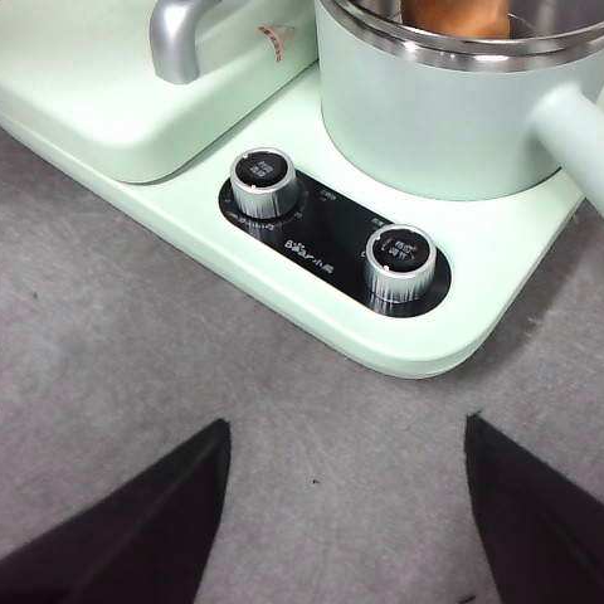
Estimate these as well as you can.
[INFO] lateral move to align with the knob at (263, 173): 42 mm to the left
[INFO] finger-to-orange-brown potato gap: 220 mm
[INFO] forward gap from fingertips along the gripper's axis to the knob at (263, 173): 188 mm
